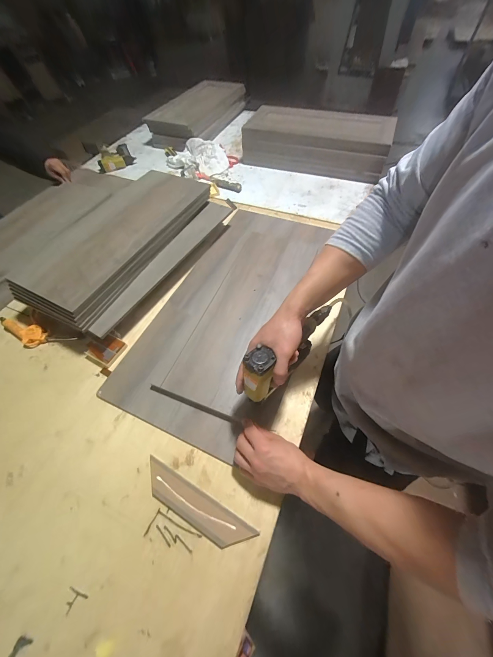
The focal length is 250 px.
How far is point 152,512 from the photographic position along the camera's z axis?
1.405ft

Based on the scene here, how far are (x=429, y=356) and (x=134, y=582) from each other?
52.5 centimetres

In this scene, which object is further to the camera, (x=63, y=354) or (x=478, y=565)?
(x=63, y=354)

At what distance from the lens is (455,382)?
23.9cm

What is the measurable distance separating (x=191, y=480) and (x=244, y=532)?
0.120 metres

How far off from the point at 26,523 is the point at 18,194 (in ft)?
4.628

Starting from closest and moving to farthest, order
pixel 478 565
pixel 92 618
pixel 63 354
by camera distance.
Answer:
pixel 478 565 < pixel 92 618 < pixel 63 354

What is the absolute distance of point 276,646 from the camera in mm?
936

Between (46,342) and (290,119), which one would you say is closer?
(46,342)

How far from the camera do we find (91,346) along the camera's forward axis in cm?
59.8

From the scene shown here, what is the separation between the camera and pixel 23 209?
0.933 meters

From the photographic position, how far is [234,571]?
1.241 feet

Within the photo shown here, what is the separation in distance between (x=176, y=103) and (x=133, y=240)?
99.5 centimetres

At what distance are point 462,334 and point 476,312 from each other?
0.078ft

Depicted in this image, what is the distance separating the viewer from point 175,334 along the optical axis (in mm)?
608

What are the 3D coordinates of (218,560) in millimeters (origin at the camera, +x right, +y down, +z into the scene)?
(-42, 357, 384)

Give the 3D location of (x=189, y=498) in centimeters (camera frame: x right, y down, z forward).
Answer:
(-9.7, 29.4, 43.2)

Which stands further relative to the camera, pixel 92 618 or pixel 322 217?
pixel 322 217

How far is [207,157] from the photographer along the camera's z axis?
41.55 inches

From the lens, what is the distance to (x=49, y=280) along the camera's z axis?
1.871 ft

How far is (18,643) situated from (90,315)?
1.704 feet

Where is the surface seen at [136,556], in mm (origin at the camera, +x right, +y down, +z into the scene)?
(-175, 364, 398)

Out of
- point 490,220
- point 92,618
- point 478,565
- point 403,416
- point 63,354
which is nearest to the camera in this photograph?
point 490,220
